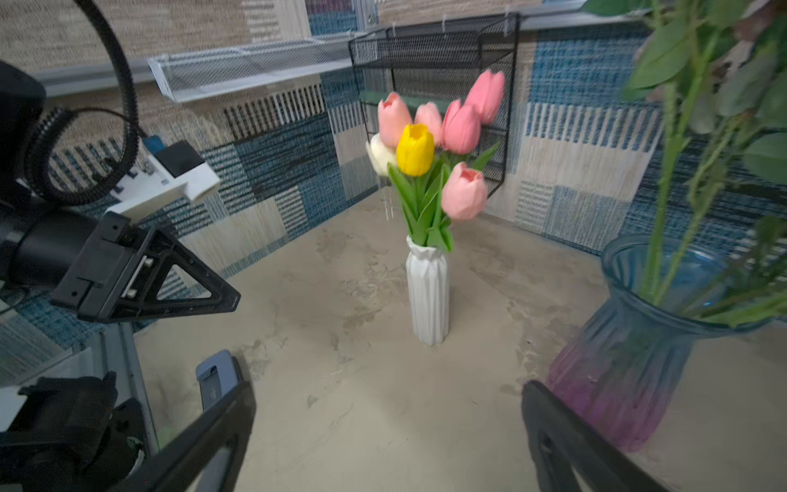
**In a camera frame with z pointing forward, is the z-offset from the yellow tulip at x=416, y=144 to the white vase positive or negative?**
positive

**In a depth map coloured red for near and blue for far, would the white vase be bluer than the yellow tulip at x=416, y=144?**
yes

